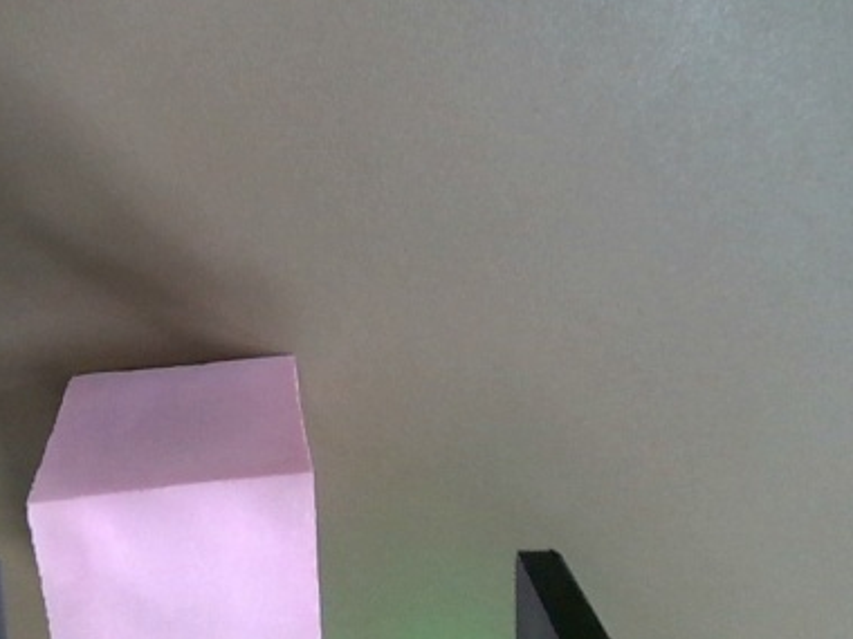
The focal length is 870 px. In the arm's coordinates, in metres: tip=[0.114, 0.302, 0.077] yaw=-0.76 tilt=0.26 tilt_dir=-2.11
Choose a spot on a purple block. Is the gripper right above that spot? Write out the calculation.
Purple block: at (171, 496)
Spot straight below the gripper: (261, 458)
Offset right in the image ≈ -0.019 m
Offset up in the image ≈ -0.003 m
Image right, in the arm's axes = (cos(yaw), sin(yaw)) = (cos(-0.76), sin(-0.76)) = (0.725, -0.689)
Image up, in the arm's axes = (-sin(yaw), cos(yaw)) = (0.689, 0.725)
Move = offset right × image right + offset up × image up = -0.019 × (0.725, -0.689) + (-0.003) × (0.689, 0.725) = (-0.016, 0.011) m
New position = tip + move = (0.114, 0.302) + (-0.016, 0.011) = (0.098, 0.313) m
Distance to move = √((-0.016)² + 0.011²) = 0.019 m
Lined up (within 0.02 m)? 0.019 < 0.02, so yes
